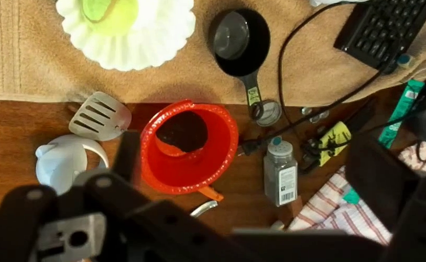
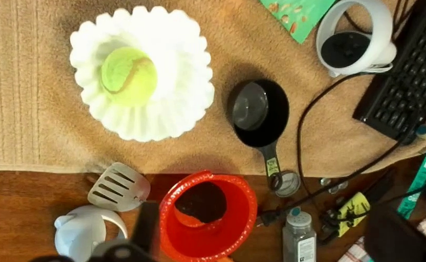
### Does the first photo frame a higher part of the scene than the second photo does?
no

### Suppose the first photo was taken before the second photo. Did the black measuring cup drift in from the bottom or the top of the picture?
the top

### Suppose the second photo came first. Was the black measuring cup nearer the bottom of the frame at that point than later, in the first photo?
yes

